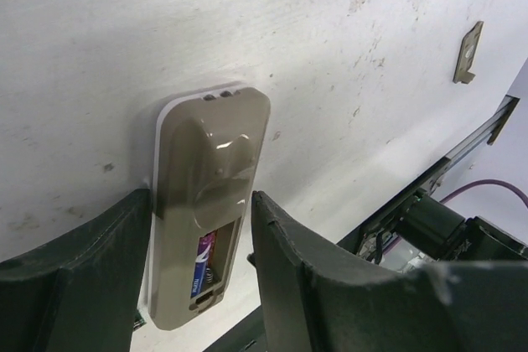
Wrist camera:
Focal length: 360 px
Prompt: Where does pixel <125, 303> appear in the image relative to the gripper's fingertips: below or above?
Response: Below

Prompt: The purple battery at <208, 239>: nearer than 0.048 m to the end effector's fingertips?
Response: Yep

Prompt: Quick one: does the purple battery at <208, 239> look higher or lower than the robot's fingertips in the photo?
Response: Lower

